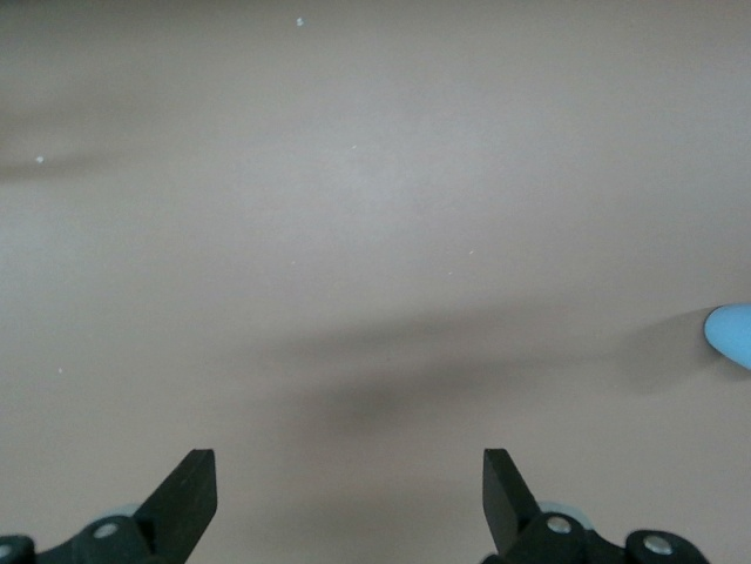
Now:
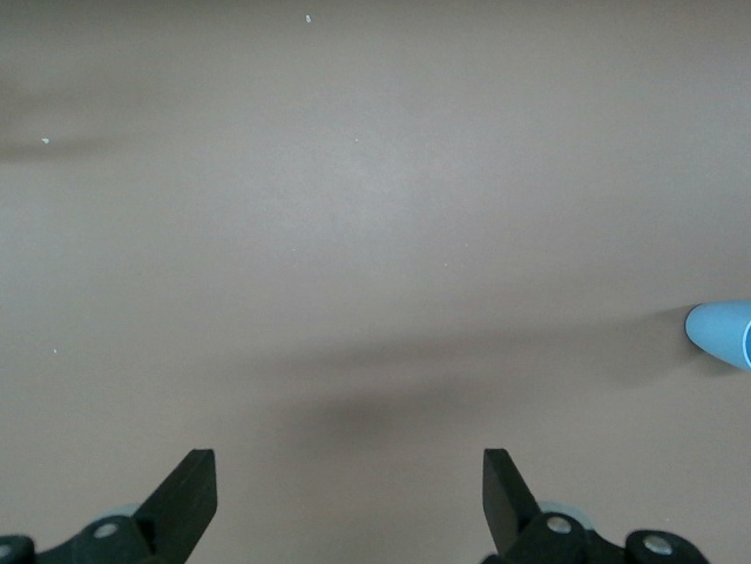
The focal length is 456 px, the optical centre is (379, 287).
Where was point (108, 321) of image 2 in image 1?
[111, 339]
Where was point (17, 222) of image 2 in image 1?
[15, 243]
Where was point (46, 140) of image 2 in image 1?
[40, 159]
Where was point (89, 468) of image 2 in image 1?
[100, 484]
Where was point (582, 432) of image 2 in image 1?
[596, 441]
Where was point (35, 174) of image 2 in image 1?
[31, 193]
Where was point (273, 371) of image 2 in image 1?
[278, 385]
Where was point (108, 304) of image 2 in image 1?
[110, 322]
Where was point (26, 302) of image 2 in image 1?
[29, 322]
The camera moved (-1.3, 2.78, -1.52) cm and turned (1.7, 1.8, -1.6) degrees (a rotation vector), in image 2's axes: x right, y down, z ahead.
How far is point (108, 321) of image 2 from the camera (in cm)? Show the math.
Match in image 1: (111, 339)
Lens distortion: small
Corrected for the turn = (111, 339) rotated by (-1.7, -1.8, 1.6) degrees = (89, 346)
Parallax in y = 346 - 321 = 25 px
Pixels from centre = 346 - 287 = 59 px
Depth = (focal length * move down - pixels from centre * move ahead) / parallax = (456 * 2.78 - 59 * (-1.52)) / 25 = (1267.68 - (-89.68)) / 25 = 1357.36 / 25 = 54.3 cm
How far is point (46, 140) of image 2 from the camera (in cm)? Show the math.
Match in image 1: (40, 159)
Lens distortion: small
Corrected for the turn = (40, 159) rotated by (-1.7, -1.8, 1.6) degrees = (24, 161)
Parallax in x = 24 - 46 = -22 px
Pixels from centre = 24 - 379 = -355 px
Depth = (focal length * move right - pixels from centre * move ahead) / parallax = (456 * (-1.3) - (-355) * (-1.52)) / (-22) = (-592.8 - 539.6) / (-22) = -1132.4 / (-22) = 51.5 cm
